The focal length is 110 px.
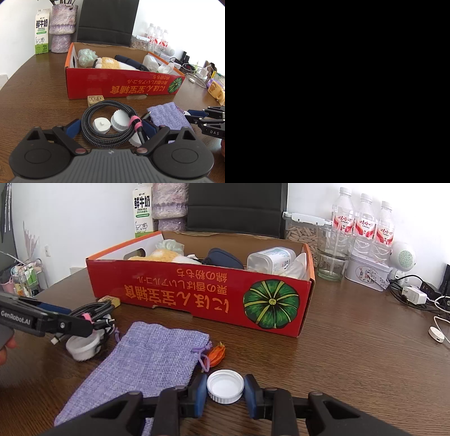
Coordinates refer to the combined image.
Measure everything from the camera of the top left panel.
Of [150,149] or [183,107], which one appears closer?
[150,149]

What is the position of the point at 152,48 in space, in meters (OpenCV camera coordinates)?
(0.221, -0.248, 0.495)

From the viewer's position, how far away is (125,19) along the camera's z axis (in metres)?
0.393

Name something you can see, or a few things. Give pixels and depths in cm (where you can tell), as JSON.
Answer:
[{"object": "pouch", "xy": [167, 119], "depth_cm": 19.1}, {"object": "milk carton", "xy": [42, 31], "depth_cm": 34.6}, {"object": "block", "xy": [95, 99], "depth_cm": 19.9}, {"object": "box", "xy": [119, 83], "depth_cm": 20.7}, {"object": "coiled cable", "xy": [105, 140]}, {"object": "table", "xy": [35, 90], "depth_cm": 20.4}]

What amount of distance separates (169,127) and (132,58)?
1.095 ft

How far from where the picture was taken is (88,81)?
7.25 inches

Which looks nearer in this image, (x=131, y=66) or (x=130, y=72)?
(x=130, y=72)

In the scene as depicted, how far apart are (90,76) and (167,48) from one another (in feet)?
2.151

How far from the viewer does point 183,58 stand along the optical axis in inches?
27.74

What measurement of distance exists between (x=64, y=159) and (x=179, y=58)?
0.974 metres

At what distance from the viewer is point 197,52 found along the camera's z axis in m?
0.715

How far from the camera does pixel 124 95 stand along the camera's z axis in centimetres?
23.7

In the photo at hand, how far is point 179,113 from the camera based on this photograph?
20.2 cm

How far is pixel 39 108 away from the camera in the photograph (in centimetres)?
16.7

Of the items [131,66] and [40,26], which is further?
[40,26]

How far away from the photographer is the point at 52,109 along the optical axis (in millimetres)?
174

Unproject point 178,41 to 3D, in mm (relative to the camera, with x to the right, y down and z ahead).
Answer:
(521, -410, 625)

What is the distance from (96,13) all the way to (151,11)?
1.212 feet
